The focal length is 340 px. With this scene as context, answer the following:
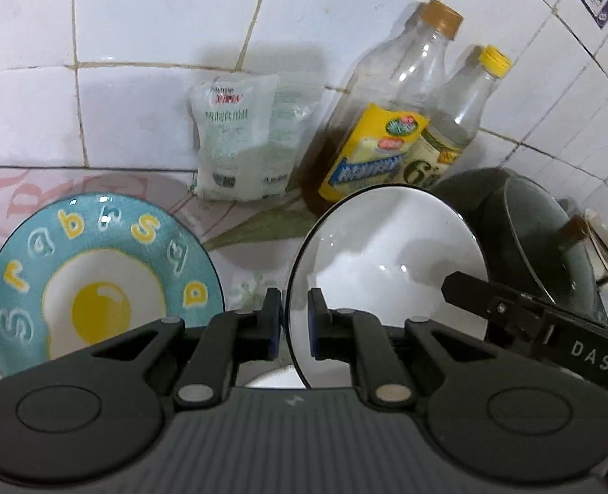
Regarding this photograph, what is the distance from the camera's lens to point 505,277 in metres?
0.37

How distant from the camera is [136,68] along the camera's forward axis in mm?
233

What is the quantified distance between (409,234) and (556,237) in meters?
0.35

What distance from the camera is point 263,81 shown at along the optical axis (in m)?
0.26

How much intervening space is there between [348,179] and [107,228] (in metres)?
0.24

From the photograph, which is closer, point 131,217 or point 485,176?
point 131,217

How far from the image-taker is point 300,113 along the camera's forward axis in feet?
0.97

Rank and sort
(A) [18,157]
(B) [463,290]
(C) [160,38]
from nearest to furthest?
(B) [463,290] → (C) [160,38] → (A) [18,157]

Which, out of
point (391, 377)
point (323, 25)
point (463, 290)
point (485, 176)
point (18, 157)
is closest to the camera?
point (391, 377)

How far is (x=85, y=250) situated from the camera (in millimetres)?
247

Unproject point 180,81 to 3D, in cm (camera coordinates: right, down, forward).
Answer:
(-10.9, -14.5, 25.9)

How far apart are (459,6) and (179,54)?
263mm

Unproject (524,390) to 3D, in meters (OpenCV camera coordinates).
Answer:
(0.047, 0.032, 0.056)

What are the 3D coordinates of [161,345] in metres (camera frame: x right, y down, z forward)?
(-0.036, 0.026, 0.079)

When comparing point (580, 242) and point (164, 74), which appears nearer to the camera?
point (164, 74)

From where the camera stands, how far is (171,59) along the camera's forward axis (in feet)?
0.77

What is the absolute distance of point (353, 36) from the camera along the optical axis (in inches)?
10.03

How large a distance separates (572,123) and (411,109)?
420 mm

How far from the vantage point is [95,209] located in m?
0.25

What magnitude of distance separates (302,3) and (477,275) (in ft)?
0.77

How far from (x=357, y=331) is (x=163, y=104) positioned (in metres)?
0.28

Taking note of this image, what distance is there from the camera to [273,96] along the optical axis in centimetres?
27.1

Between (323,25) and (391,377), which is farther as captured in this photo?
(323,25)
